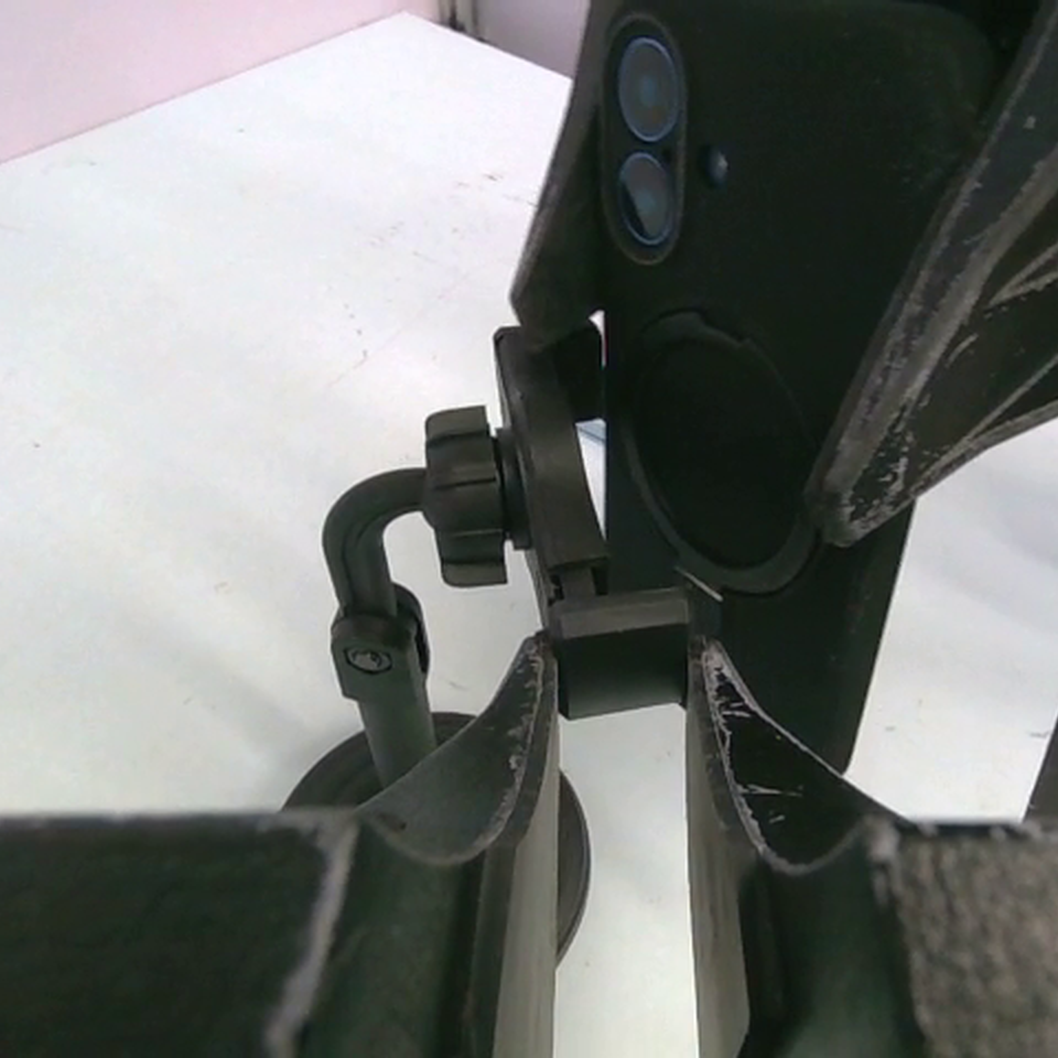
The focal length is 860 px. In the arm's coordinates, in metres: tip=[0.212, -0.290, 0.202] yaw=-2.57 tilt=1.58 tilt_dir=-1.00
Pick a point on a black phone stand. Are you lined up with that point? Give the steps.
Black phone stand: pixel (536, 472)
Going straight down, the gripper lands at: (631, 638)
Offset right in the image ≈ -0.019 m
Offset up in the image ≈ 0.030 m
Image right, in the arm's axes = (cos(yaw), sin(yaw)) = (cos(-2.57), sin(-2.57)) = (-0.841, -0.541)
Image up, in the arm's axes = (-sin(yaw), cos(yaw)) = (0.541, -0.841)
Move = offset right × image right + offset up × image up = -0.019 × (-0.841, -0.541) + 0.030 × (0.541, -0.841) = (0.032, -0.015) m
Target = tip + move = (0.212, -0.290) + (0.032, -0.015) = (0.244, -0.305) m
Length of the move = √(0.032² + (-0.015)²) = 0.035 m
Lined up (within 0.02 m)? 0.035 ≥ 0.02, so no
